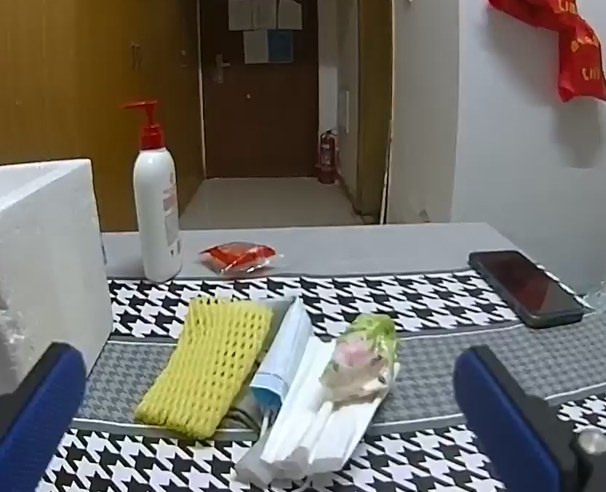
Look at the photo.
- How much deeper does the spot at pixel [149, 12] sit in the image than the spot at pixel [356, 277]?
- About 5.2 ft.
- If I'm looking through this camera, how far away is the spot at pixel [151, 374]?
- About 1.1 ft.
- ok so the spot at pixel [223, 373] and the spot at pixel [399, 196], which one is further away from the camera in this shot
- The spot at pixel [399, 196].
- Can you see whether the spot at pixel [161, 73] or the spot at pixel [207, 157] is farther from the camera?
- The spot at pixel [207, 157].
